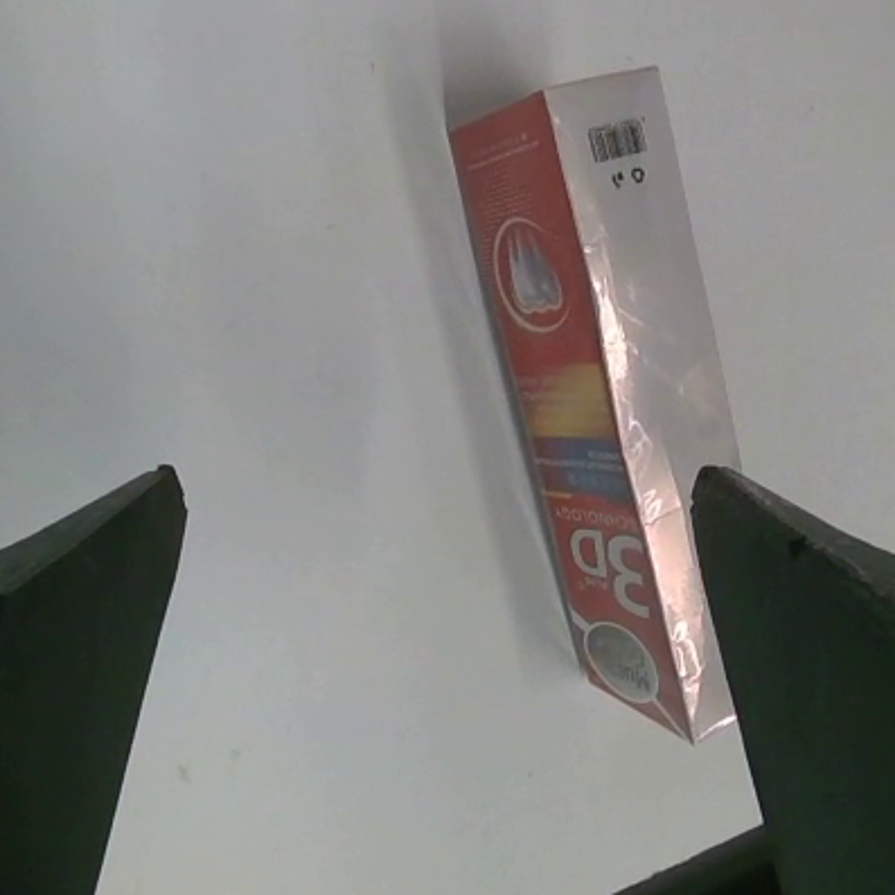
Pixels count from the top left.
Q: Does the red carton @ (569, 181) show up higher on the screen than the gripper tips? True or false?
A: True.
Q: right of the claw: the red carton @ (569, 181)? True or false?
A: True
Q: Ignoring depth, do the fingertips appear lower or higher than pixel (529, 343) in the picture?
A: In the picture, the fingertips appear lower than pixel (529, 343).
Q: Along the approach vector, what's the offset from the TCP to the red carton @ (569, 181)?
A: The red carton @ (569, 181) is 10.8 cm ahead.
